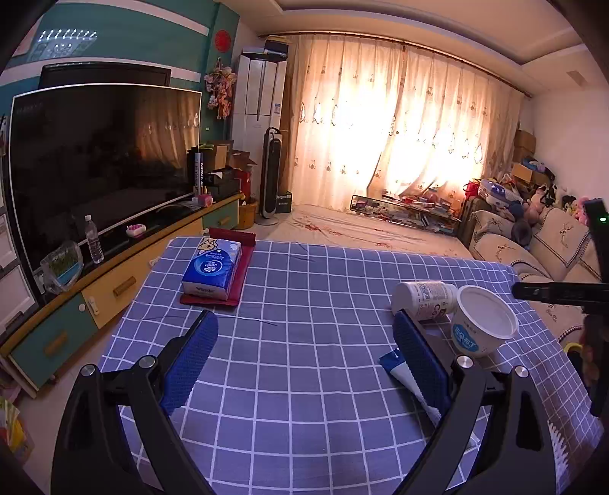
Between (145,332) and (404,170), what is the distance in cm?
277.9

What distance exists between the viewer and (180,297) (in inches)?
9.46

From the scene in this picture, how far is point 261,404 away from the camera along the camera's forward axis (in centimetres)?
15.0

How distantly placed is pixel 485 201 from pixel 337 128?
180.5cm

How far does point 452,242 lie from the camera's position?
79.60 inches

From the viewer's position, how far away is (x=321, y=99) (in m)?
2.272

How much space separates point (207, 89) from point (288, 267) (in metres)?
2.173

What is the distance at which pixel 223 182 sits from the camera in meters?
1.805

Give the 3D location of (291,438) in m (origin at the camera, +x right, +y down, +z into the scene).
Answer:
(-0.008, 0.132, 0.127)

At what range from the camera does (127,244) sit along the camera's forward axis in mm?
977

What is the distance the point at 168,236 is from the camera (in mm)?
1230

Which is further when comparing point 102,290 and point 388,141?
point 388,141

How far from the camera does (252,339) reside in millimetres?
209

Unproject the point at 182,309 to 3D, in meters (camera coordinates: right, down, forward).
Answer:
(-0.130, 0.063, 0.225)

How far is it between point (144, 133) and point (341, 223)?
1769 mm

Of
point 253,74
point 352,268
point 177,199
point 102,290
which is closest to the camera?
point 352,268

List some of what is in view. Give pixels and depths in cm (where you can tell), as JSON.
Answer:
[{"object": "white bottle", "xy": [422, 299], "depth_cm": 22.7}, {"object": "checked table", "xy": [305, 289], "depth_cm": 28.3}, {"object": "flattened tube", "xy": [408, 375]}, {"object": "white tub", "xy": [483, 324]}]

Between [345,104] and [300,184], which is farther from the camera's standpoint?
[300,184]
